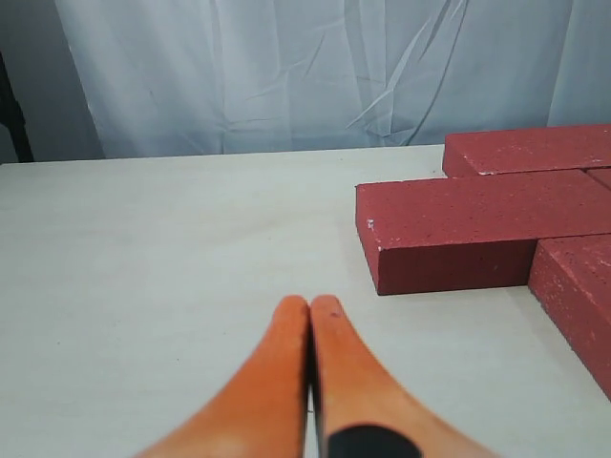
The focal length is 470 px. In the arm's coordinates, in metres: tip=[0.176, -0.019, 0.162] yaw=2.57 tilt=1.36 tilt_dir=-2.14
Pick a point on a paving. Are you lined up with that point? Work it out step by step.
Paving: pixel (458, 224)
Going straight down, the gripper lands: below the picture
Error right in the picture: about 0.133 m
Error up in the picture: about 0.255 m
Picture right, in the arm's axes = (cos(yaw), sin(yaw)) = (cos(2.57), sin(2.57)) = (-0.841, 0.541)
Picture up, in the arm's axes = (-sin(yaw), cos(yaw)) = (-0.541, -0.841)
Move = error right * picture right + error up * picture up = 0.133 * (-0.841, 0.541) + 0.255 * (-0.541, -0.841) = (-0.250, -0.143) m
Goal = tip + move = (0.176, -0.019) + (-0.250, -0.143) = (-0.074, -0.162) m
Distance to move = sqrt((-0.250)^2 + (-0.143)^2) = 0.288 m
Lined up (within 0.02 m)? 0.288 >= 0.02, so no
